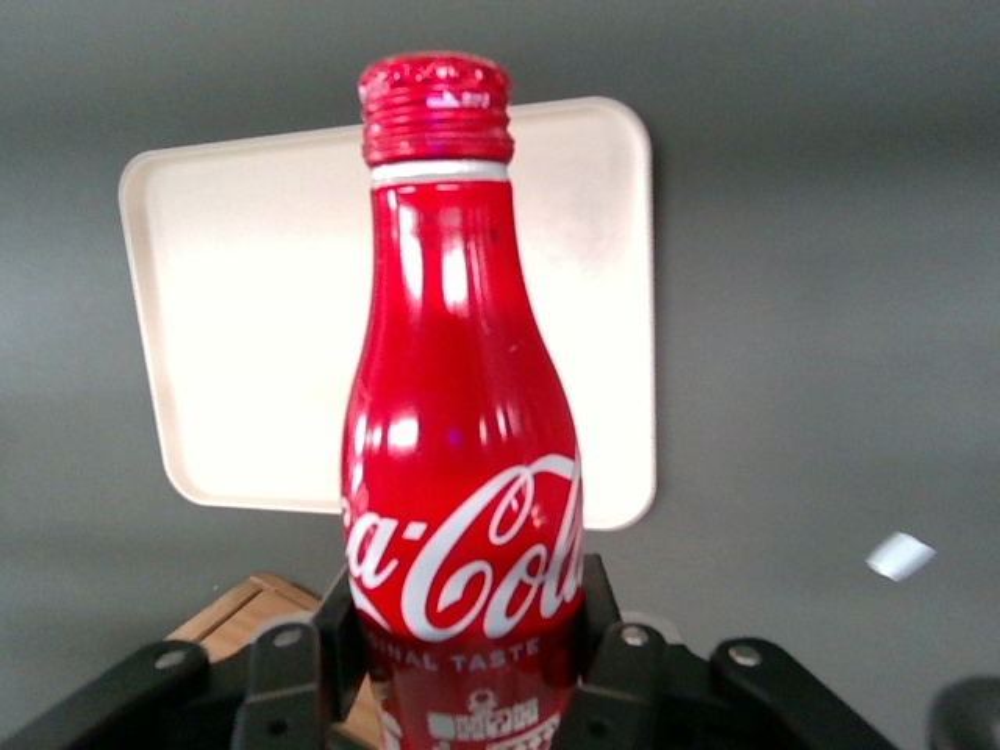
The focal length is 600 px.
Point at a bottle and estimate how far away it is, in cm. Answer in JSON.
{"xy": [460, 461], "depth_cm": 9.9}
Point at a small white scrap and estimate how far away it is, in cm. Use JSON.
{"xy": [900, 555], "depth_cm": 35.8}
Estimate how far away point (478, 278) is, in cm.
10.1
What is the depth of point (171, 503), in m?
0.489
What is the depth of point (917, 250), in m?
0.330
